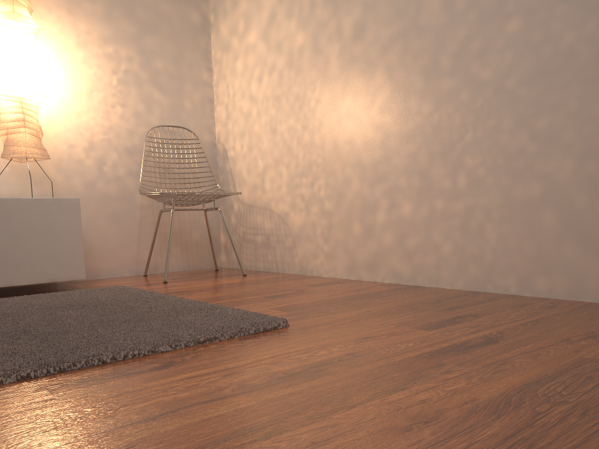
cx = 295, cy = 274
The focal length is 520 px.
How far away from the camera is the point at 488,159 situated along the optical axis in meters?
1.93

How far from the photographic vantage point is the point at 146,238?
3.15 m

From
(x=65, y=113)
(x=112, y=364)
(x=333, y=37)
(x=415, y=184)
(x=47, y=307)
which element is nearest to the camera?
(x=112, y=364)

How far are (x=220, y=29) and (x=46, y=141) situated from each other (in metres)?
1.29

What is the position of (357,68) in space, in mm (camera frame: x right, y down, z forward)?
(288, -956, 2394)

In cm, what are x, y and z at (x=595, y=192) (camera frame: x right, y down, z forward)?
(96, -26, 166)

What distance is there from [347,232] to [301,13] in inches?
45.7

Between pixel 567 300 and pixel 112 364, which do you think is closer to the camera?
pixel 112 364

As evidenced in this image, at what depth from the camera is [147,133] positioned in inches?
120

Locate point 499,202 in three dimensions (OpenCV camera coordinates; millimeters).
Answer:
(756, -268, 1917)

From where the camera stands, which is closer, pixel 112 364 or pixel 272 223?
pixel 112 364

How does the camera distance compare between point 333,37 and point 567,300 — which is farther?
point 333,37

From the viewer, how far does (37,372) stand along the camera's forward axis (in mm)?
1059

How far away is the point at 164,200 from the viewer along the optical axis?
2.84 metres

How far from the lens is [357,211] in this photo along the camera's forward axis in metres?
2.48

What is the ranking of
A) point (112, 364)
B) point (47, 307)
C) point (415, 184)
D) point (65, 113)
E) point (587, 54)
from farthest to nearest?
1. point (65, 113)
2. point (415, 184)
3. point (47, 307)
4. point (587, 54)
5. point (112, 364)

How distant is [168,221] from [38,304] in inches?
54.3

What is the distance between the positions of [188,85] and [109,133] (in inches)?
24.5

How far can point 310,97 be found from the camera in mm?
2662

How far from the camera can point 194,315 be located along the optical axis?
1.59 metres

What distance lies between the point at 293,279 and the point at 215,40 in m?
1.74

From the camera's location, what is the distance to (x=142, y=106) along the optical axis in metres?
3.08

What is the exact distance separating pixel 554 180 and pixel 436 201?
481 mm
